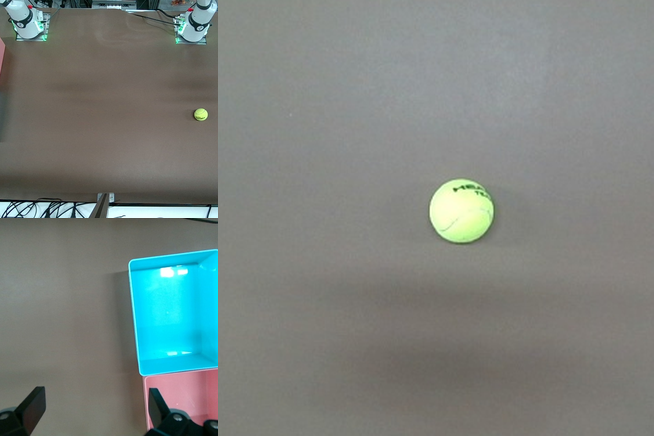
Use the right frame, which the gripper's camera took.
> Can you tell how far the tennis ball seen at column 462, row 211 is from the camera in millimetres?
532
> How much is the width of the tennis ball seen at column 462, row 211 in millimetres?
66
